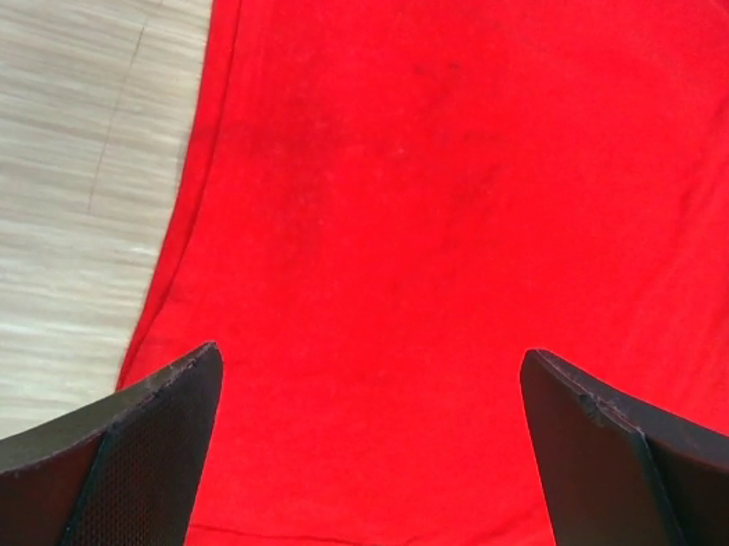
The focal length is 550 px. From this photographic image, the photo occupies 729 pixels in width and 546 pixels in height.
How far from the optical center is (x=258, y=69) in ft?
1.01

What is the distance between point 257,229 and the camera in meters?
0.32

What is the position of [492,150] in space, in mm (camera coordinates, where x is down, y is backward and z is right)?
(-80, -353, 84)

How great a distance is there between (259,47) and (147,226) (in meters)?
0.12

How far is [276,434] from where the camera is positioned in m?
0.34

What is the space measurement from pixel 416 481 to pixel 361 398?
76 millimetres

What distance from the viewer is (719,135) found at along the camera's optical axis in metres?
0.40

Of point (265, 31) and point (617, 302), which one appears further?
point (617, 302)

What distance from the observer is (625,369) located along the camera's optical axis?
40.6 cm

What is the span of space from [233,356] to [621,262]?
0.28 meters

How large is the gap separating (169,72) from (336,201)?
0.11 m

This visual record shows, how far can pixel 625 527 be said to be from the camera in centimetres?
8.6

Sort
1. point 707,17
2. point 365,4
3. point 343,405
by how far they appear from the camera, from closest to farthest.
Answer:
point 365,4
point 343,405
point 707,17

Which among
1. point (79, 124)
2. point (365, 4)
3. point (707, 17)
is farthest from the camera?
point (707, 17)

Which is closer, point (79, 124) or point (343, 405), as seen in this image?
point (79, 124)

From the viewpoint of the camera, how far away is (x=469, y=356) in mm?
367

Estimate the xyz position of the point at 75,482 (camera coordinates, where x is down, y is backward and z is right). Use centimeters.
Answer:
(2.9, -7.5, -4.0)

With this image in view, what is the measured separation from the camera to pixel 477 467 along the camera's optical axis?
0.38 meters

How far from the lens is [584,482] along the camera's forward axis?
0.340 ft

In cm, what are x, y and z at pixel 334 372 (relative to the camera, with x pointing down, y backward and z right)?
(6.2, -34.2, -1.8)

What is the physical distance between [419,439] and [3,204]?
278 mm

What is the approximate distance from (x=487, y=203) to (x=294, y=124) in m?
0.13
